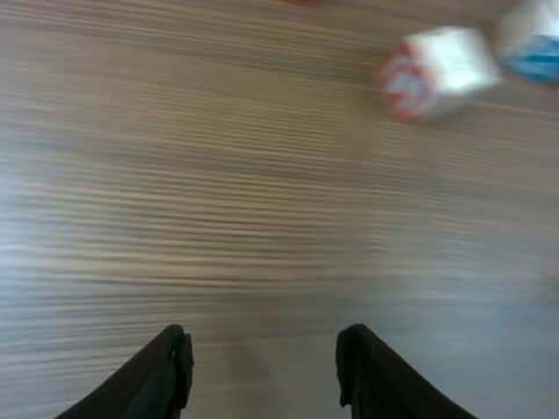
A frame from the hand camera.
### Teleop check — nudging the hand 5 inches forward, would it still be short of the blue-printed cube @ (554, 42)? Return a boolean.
true

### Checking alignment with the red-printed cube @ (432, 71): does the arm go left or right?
right

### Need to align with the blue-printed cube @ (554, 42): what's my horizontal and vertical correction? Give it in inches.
6 inches right, 3 inches up

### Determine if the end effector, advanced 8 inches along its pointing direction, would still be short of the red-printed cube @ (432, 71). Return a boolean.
false

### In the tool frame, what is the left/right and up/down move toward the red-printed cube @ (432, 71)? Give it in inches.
3 inches right, 2 inches up

